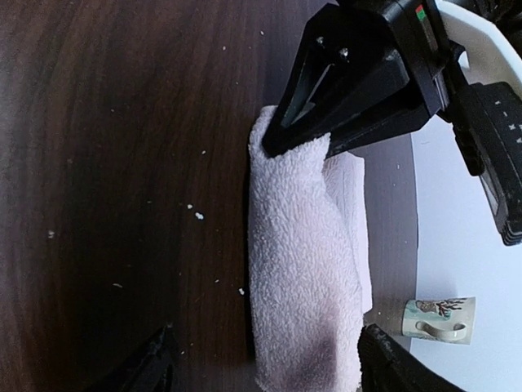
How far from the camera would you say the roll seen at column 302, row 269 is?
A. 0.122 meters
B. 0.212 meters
A. 0.122 meters

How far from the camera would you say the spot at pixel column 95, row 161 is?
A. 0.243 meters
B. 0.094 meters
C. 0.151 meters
B. 0.094 meters

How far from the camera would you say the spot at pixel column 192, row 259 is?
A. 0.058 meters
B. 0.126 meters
B. 0.126 meters

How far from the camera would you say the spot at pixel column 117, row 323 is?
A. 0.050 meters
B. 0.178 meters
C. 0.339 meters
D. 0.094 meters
D. 0.094 meters

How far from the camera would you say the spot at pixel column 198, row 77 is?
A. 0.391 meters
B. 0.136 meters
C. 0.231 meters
B. 0.136 meters

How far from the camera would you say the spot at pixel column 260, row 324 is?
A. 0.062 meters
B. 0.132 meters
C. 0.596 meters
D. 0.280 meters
B. 0.132 meters

